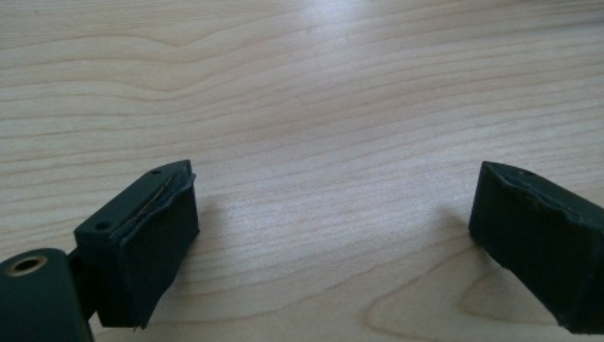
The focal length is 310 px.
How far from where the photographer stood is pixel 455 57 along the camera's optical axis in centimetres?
13.2

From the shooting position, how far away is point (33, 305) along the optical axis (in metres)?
0.05

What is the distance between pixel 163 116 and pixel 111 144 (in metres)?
0.02

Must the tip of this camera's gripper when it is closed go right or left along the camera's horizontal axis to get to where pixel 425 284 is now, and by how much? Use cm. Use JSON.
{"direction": "right", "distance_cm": 2.7}

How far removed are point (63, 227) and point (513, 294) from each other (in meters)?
0.14

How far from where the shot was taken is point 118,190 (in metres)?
0.11

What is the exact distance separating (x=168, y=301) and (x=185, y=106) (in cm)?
7.2

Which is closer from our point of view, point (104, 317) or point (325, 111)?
point (104, 317)

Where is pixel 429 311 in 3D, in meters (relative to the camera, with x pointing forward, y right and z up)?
(0.090, 0.037, -0.041)

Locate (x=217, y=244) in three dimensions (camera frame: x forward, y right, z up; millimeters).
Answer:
(99, -27, -23)

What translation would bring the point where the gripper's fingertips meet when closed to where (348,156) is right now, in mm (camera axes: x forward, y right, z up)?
(1, 7, 7)

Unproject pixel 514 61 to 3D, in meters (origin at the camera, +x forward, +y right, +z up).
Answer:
(0.130, 0.090, 0.046)

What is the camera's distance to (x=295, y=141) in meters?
0.12

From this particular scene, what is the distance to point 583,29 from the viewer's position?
13.8 centimetres

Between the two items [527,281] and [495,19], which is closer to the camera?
[527,281]

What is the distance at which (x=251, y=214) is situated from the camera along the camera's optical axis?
0.10 meters

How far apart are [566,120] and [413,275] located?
8.8cm

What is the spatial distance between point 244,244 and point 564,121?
128 millimetres

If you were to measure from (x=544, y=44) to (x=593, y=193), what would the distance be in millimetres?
69

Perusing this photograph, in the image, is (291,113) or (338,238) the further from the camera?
(291,113)

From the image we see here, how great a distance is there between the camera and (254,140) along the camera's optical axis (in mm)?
115

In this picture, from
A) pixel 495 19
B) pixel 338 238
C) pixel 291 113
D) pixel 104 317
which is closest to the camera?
pixel 104 317

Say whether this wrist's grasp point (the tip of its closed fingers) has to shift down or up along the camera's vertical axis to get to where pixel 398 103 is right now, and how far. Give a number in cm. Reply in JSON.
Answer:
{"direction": "up", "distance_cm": 2.9}

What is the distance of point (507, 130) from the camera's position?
11.6 centimetres

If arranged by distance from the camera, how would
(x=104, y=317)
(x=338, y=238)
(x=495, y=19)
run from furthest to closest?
(x=495, y=19) → (x=338, y=238) → (x=104, y=317)

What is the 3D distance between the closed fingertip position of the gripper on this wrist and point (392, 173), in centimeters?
2.2

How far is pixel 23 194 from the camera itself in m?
0.11
